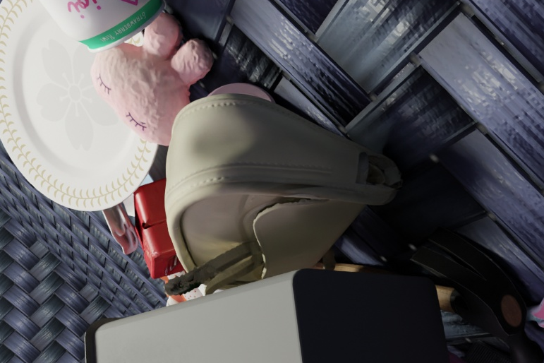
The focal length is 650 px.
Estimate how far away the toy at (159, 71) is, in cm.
57.2
